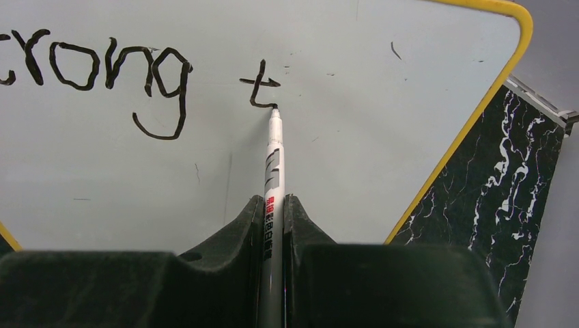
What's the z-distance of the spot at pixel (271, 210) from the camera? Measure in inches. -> 5.3 in
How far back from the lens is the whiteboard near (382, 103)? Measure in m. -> 0.186 m
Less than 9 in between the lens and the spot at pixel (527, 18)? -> Yes
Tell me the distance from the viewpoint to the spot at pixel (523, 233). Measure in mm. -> 451 mm
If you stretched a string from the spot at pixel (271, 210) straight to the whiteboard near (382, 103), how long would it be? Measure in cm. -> 10.4 cm
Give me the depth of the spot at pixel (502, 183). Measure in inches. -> 18.0 in
